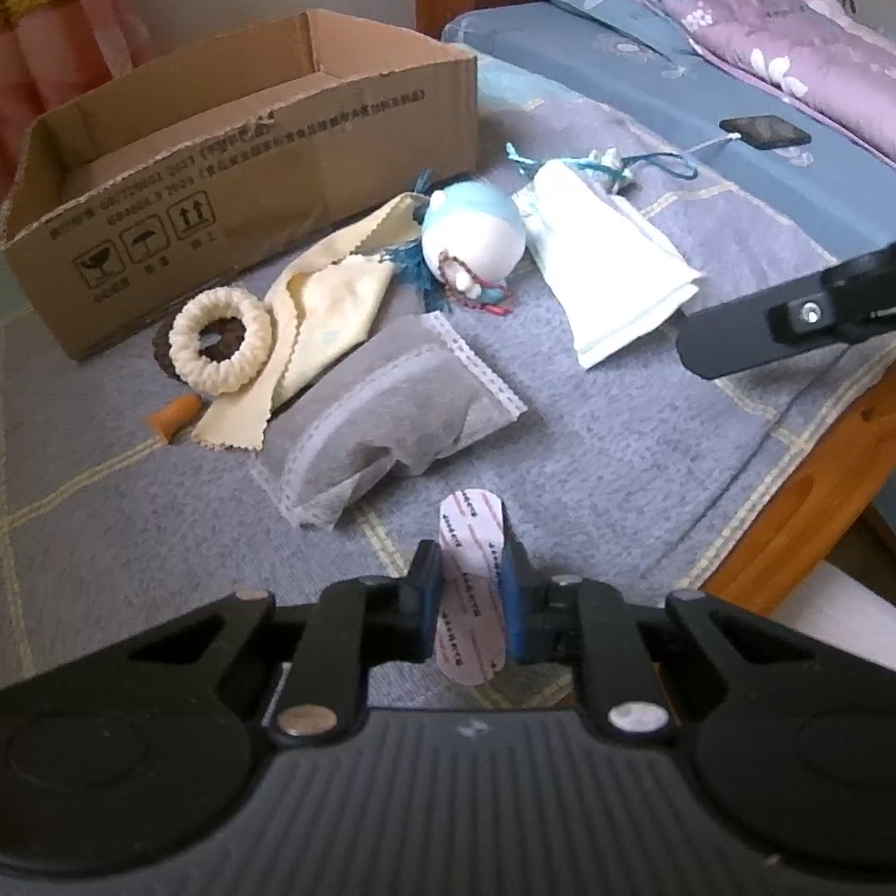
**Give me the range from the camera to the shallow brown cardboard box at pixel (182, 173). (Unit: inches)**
8 inches

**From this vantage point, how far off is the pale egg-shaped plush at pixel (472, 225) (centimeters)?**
22 centimeters

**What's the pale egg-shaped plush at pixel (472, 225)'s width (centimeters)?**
5 centimeters

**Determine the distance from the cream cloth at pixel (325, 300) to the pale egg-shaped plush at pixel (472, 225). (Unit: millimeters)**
67 millimeters

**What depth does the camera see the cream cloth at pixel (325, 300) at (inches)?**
9 inches

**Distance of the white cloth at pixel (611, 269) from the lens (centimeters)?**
22 centimeters

